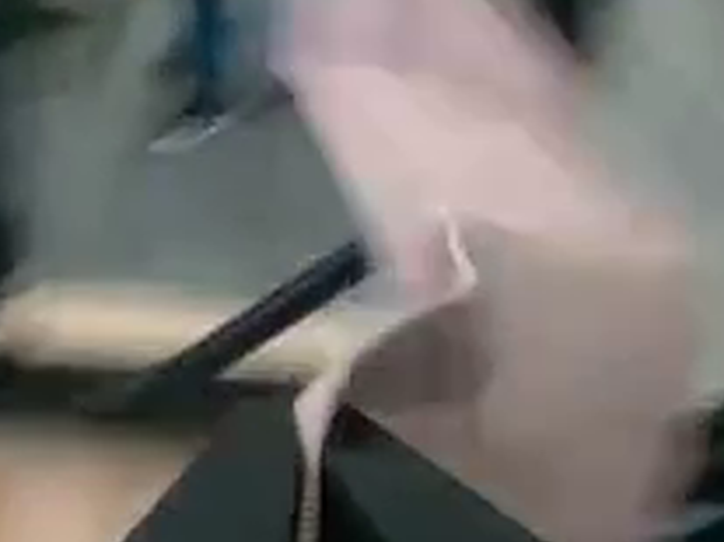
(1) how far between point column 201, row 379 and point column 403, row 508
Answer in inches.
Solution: Roughly 29.8 inches in a straight line.
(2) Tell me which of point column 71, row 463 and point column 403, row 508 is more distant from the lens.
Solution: Probably point column 71, row 463.
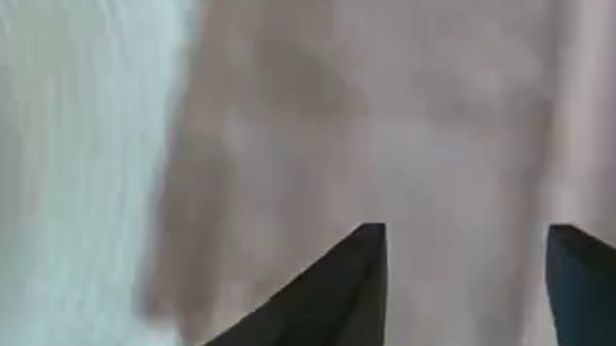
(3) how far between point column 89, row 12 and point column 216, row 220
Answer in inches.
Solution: Roughly 3.1 inches in a straight line.
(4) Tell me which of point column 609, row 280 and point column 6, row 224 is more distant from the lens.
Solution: Probably point column 6, row 224.
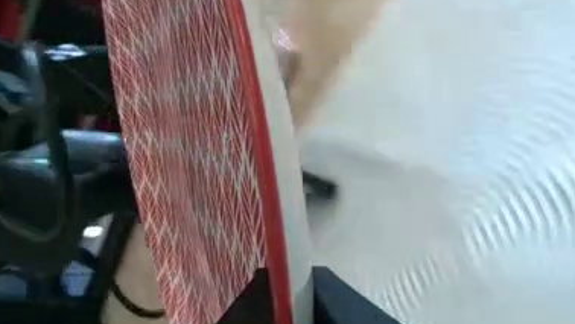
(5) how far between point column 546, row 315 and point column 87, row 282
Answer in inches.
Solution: Roughly 27.9 inches in a straight line.
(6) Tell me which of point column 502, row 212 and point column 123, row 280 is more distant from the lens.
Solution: Probably point column 123, row 280.
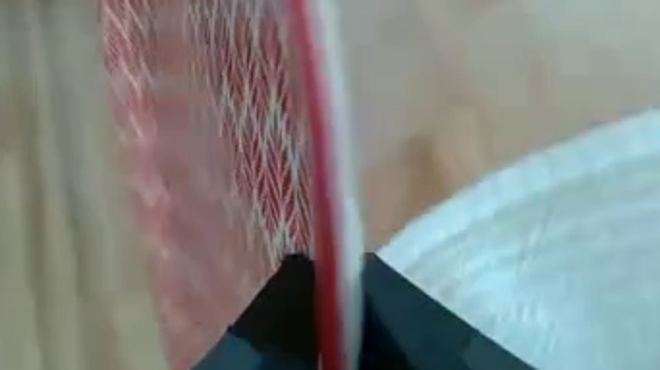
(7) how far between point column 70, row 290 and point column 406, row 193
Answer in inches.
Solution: Roughly 8.0 inches in a straight line.
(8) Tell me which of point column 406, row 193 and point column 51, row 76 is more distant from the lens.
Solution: Probably point column 51, row 76.
